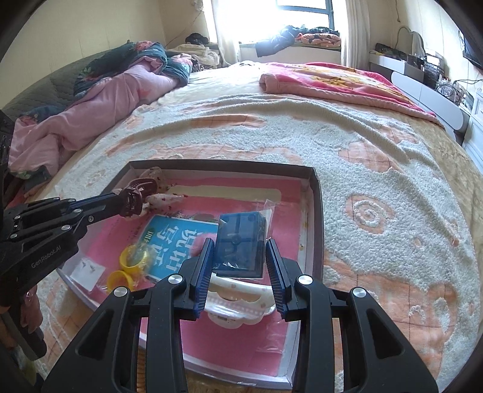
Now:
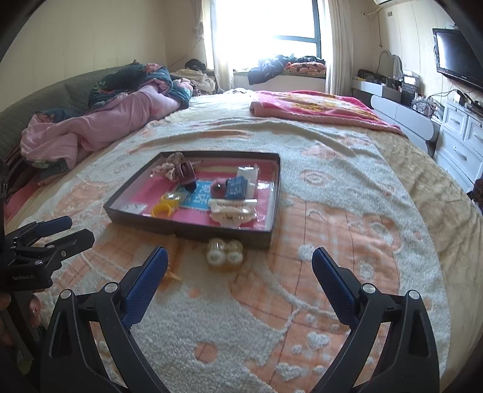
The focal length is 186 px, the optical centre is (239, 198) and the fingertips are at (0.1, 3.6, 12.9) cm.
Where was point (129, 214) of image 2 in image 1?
[79, 288]
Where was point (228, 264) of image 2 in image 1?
out of view
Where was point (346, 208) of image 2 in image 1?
[411, 278]
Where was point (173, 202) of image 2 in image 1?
[135, 268]
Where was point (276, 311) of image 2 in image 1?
out of view
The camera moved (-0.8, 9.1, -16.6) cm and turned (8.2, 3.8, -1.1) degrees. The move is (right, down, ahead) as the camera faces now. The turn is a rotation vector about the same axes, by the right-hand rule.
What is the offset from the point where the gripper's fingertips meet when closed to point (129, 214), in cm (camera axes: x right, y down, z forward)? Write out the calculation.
Match in image 1: (79, 288)
Lens distortion: too large to triangulate
Depth ≈ 25.8 cm
Right of the camera ≈ -17.5 cm
Down from the camera ≈ 2.5 cm
Offset = (right, down, depth) - fingertips = (-17.5, 2.5, 25.8) - (0.1, 3.6, 12.9) = (-17.6, -1.1, 12.9) cm
Would closing now pinch that exact spot? no
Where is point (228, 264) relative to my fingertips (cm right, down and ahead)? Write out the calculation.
Match in image 1: out of view, so can't triangulate
Depth ≈ 21.1 cm
Right of the camera ≈ -1.3 cm
Down from the camera ≈ 7.9 cm
Offset = (right, down, depth) - fingertips = (-1.3, 7.9, 21.1) - (0.1, 3.6, 12.9) = (-1.4, 4.3, 8.2) cm
Would closing now pinch that exact spot? no
